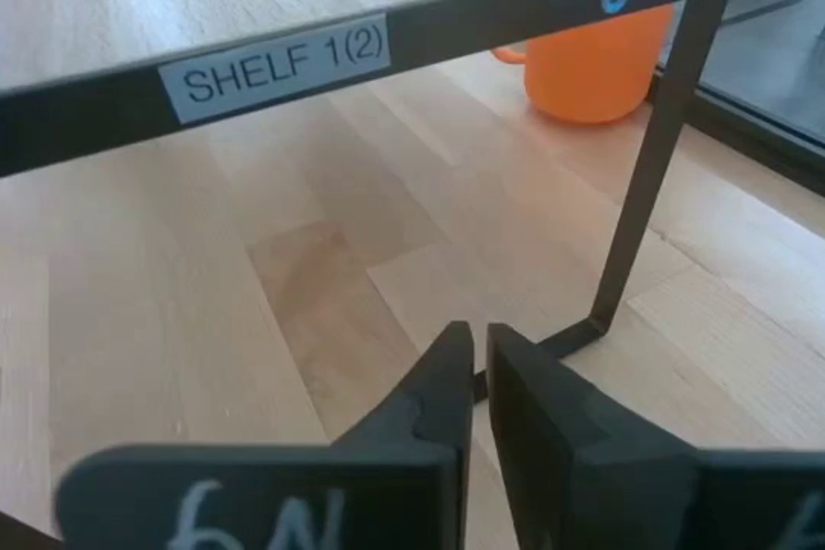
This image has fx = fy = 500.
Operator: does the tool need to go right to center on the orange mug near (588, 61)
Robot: Yes.
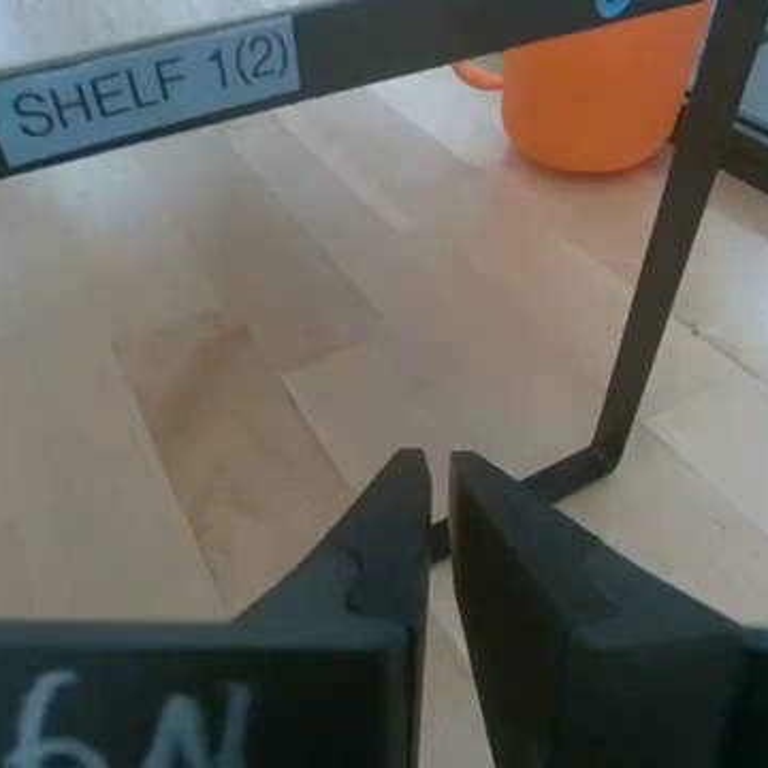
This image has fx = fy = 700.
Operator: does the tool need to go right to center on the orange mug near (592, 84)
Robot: Yes.
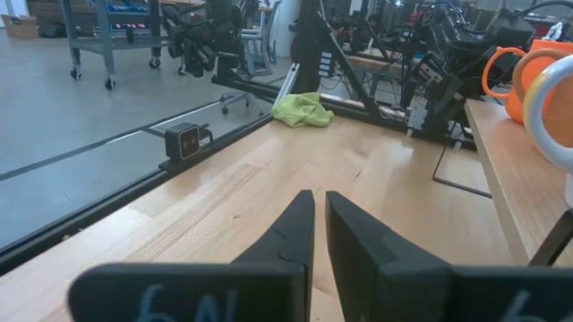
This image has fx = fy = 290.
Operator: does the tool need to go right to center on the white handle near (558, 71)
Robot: Yes.
